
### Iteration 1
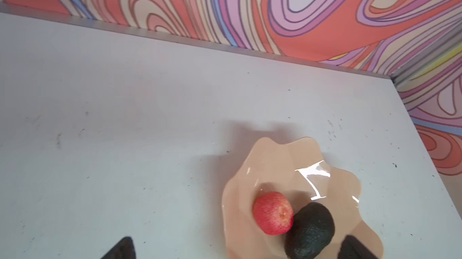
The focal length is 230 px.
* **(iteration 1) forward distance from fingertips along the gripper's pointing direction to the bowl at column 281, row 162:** 25 cm

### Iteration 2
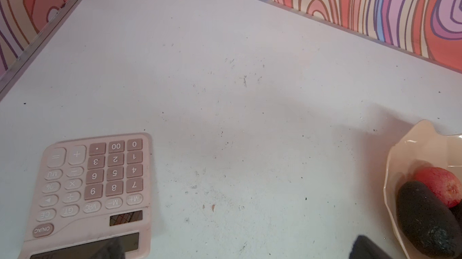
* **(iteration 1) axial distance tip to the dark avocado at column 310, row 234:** 16 cm
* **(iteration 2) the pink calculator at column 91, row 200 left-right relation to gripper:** left
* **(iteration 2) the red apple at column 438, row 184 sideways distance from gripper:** 29 cm right
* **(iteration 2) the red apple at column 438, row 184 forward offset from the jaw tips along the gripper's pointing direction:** 19 cm
